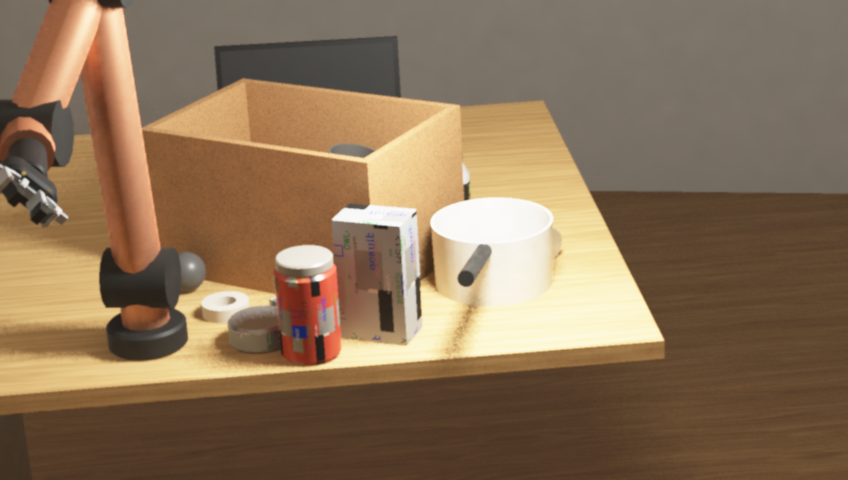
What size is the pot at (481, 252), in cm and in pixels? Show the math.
Real size: about 16.3 cm
Edge pixels: (433, 252), (551, 252)
Size in pixels = 551 - 433 = 118 px
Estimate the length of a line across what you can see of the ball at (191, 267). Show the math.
Real size: about 5.2 cm
Edge pixels: (191, 253), (193, 289)
Size in pixels = sqrt((193 - 191)^2 + (289 - 253)^2) = 36 px
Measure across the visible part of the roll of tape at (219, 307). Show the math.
Real size: about 6.4 cm
Edge pixels: (202, 309), (248, 304)
Size in pixels = sqrt((248 - 202)^2 + (309 - 304)^2) = 46 px
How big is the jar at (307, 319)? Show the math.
Real size: about 15.2 cm
Edge pixels: (303, 246), (311, 364)
Size in pixels = sqrt((311 - 303)^2 + (364 - 246)^2) = 118 px
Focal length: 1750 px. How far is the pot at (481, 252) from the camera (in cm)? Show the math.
Depth = focal length * real size / size in pixels = 1750 * 16.3 / 118 = 241.7 cm
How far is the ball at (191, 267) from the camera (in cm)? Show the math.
Depth = focal length * real size / size in pixels = 1750 * 5.2 / 36 = 252.8 cm
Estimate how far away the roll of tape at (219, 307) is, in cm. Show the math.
Depth = focal length * real size / size in pixels = 1750 * 6.4 / 46 = 243.5 cm
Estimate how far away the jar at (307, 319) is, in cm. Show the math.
Depth = focal length * real size / size in pixels = 1750 * 15.2 / 118 = 225.4 cm
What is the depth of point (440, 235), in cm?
239.9
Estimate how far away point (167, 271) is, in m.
2.270
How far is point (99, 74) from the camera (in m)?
2.124
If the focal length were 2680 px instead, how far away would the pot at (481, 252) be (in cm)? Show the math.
Depth = focal length * real size / size in pixels = 2680 * 16.3 / 118 = 370.2 cm
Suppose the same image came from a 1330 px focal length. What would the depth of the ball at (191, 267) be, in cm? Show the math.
Depth = focal length * real size / size in pixels = 1330 * 5.2 / 36 = 192.1 cm
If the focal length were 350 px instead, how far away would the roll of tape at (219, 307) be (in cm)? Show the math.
Depth = focal length * real size / size in pixels = 350 * 6.4 / 46 = 48.7 cm
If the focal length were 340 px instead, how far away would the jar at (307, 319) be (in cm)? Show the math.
Depth = focal length * real size / size in pixels = 340 * 15.2 / 118 = 43.8 cm
